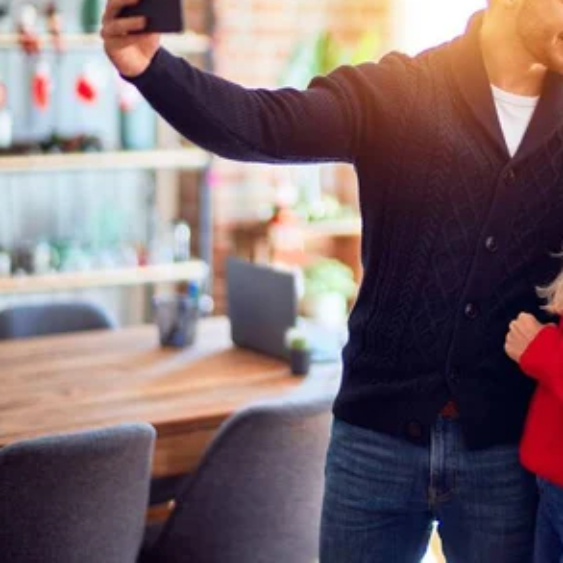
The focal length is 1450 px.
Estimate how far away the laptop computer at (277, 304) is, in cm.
364.1
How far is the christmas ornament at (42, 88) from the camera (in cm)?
511.7
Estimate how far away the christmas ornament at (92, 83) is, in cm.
517.2
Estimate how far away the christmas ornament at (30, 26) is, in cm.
513.5
